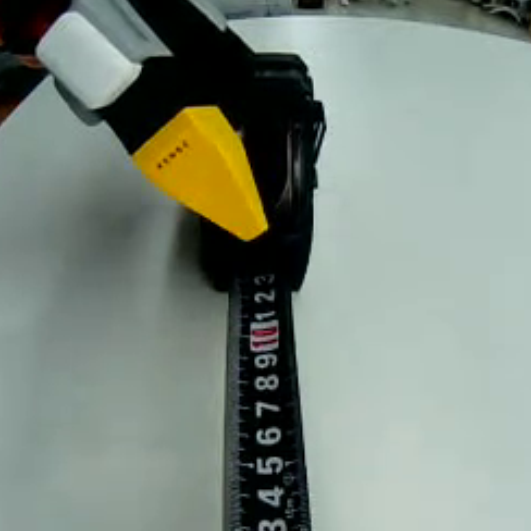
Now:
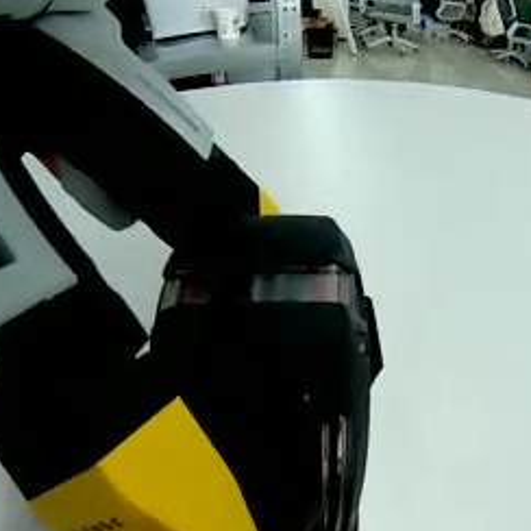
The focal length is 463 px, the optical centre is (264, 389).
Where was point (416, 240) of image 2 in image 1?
[374, 117]
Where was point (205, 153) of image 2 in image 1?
[221, 27]
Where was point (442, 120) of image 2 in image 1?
[408, 46]
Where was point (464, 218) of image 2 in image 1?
[414, 106]
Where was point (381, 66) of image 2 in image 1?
[372, 16]
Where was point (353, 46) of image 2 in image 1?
out of view
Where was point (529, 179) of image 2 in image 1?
[476, 86]
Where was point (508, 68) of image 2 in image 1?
[500, 23]
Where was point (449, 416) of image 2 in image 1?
[391, 206]
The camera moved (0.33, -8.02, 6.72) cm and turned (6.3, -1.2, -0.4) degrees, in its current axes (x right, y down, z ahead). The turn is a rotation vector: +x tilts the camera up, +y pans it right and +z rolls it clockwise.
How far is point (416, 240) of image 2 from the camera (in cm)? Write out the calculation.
Match in image 1: (374, 117)
Lens distortion: too large to triangulate
Estimated depth ~ 22.8 cm
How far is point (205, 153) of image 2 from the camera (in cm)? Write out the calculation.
Match in image 1: (221, 27)
Lens distortion: too large to triangulate
Estimated depth ~ 11.9 cm
